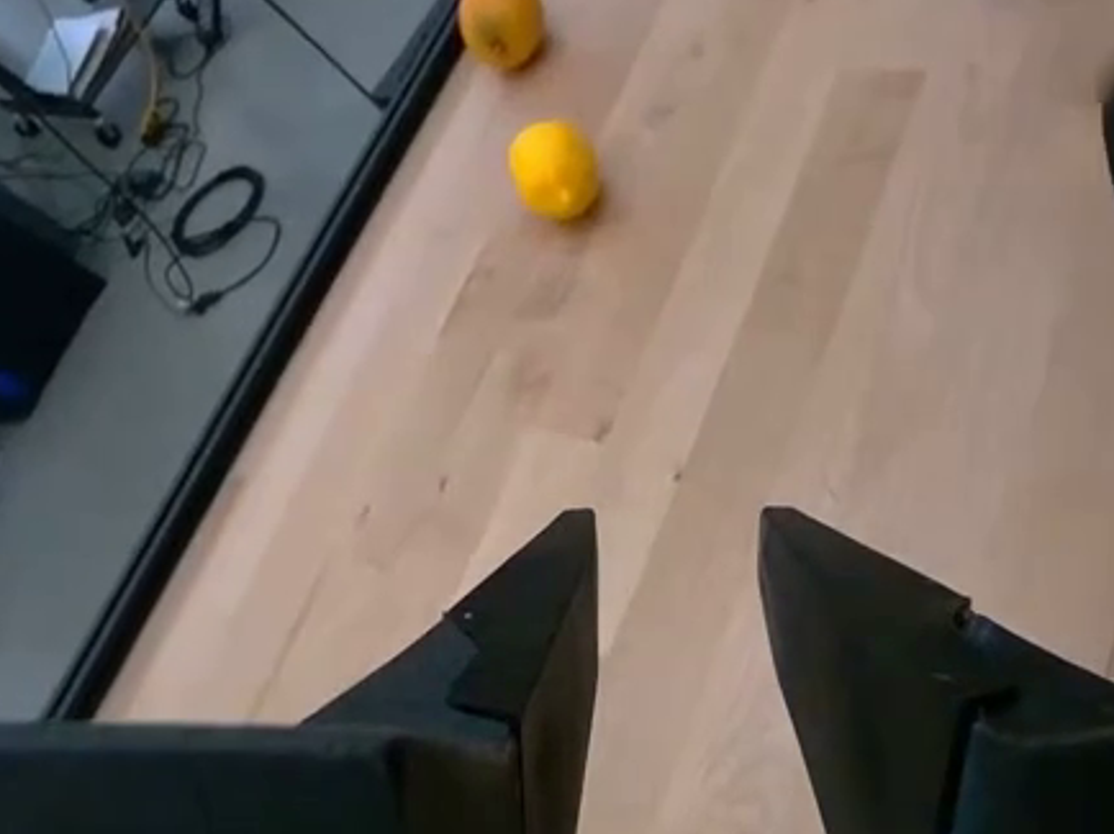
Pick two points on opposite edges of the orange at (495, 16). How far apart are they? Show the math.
Physical size ≈ 5.8 cm
Opposite edges: (458, 16), (542, 16)
Apparent size = 542 - 458 = 84 px
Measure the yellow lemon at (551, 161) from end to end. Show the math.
Physical size ≈ 5.8 cm
Opposite edges: (542, 122), (566, 219)
Apparent size = sqrt((566 - 542)^2 + (219 - 122)^2) = 100 px
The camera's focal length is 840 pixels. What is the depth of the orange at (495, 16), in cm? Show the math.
Depth = focal length * physical size / apparent size = 840 * 5.8 / 84 = 58.0 cm
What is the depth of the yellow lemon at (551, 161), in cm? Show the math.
Depth = focal length * physical size / apparent size = 840 * 5.8 / 100 = 48.7 cm
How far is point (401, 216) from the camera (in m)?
0.58
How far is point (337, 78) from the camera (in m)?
2.39
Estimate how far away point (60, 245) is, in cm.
241.5
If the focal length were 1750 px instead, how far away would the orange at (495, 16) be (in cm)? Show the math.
Depth = focal length * physical size / apparent size = 1750 * 5.8 / 84 = 120.8 cm
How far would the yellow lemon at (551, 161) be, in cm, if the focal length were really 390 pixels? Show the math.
Depth = focal length * physical size / apparent size = 390 * 5.8 / 100 = 22.6 cm
